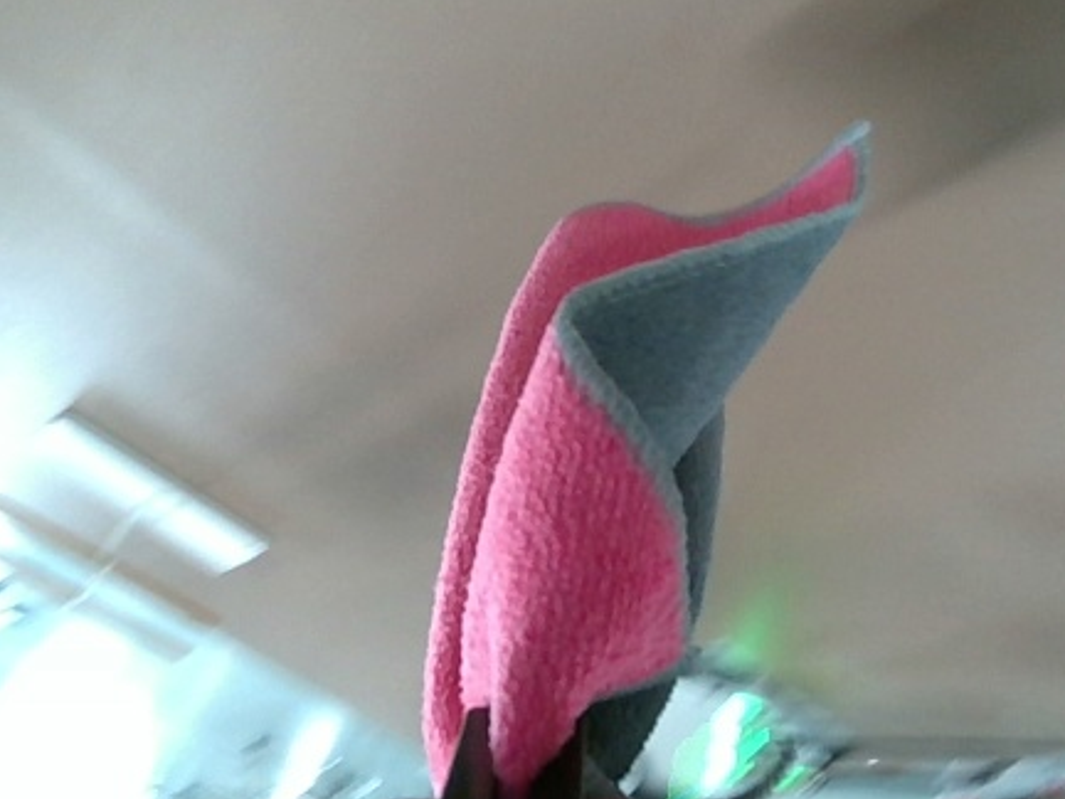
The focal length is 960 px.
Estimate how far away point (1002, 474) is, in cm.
54.7
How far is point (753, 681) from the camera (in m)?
0.86
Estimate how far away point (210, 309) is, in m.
0.67
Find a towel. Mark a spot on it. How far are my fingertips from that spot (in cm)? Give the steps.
Where the fingertips would meet: at (530, 765), depth ≈ 16.4 cm
Towel: at (578, 543), depth ≈ 15.8 cm
Ahead = object depth − fingertip depth = 15.8 − 16.4 = -0.6 cm
Right of the fingertips ≈ 0.8 cm
Down from the fingertips ≈ -3.9 cm
Straight-line distance = √(ahead² + right² + down²) = √((-0.6)² + 0.8² + (-3.9)²) = 4.0 cm
